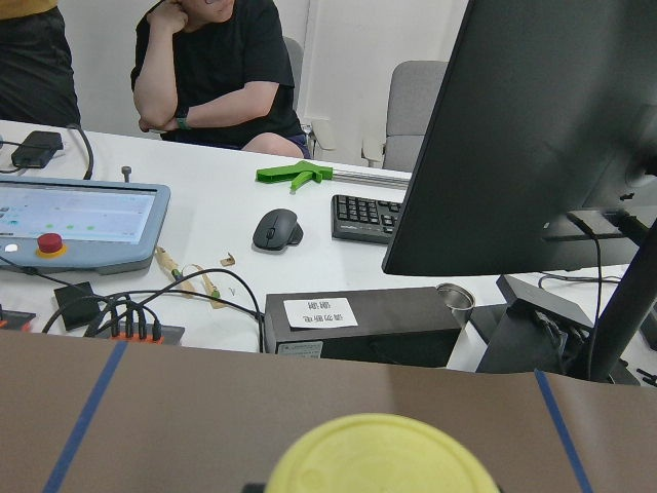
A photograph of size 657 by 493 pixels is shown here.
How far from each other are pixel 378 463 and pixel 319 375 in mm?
292

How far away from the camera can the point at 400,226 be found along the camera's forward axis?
19.07 inches

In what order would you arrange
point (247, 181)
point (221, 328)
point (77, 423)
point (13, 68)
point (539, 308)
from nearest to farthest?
point (77, 423) → point (221, 328) → point (539, 308) → point (247, 181) → point (13, 68)

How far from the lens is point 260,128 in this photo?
1.438 metres

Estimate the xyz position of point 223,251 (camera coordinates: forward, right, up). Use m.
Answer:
(0.738, -0.166, -0.010)

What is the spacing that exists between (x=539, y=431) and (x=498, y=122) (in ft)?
0.907

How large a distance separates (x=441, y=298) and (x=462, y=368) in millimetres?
94

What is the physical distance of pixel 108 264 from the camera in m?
0.634

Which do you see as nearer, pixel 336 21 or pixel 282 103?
pixel 282 103

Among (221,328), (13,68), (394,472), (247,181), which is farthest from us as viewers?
(13,68)

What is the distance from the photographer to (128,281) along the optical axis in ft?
2.134

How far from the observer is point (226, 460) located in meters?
0.354

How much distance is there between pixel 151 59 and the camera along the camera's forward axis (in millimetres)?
1304

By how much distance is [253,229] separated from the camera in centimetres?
80.4

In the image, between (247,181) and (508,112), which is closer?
(508,112)

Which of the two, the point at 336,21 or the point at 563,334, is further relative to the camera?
the point at 336,21

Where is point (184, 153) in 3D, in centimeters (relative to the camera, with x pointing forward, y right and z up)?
(100.1, -30.7, 19.3)

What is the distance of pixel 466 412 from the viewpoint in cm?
42.3

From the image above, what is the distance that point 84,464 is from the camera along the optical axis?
335 millimetres

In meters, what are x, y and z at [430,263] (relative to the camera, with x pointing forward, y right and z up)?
(0.523, 0.111, -0.020)

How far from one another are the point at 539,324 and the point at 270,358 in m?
0.389

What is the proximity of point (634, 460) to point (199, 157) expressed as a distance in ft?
2.874

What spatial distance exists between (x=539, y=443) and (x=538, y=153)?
0.265m
